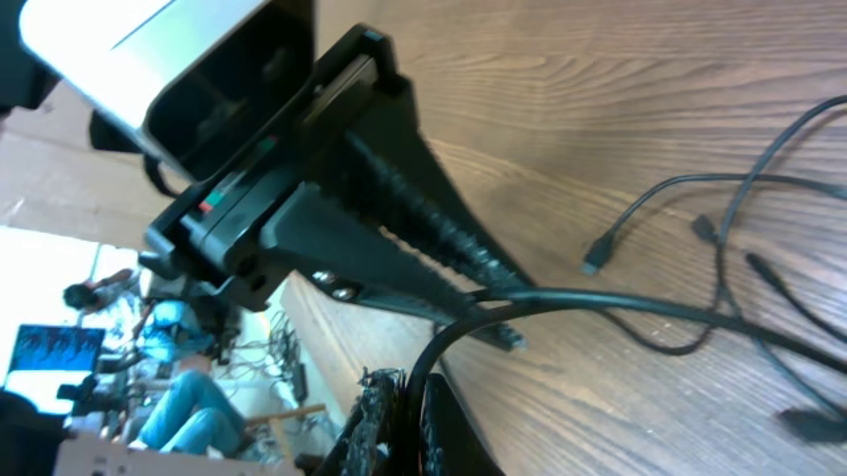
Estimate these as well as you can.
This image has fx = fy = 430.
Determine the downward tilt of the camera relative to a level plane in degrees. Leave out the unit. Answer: 38
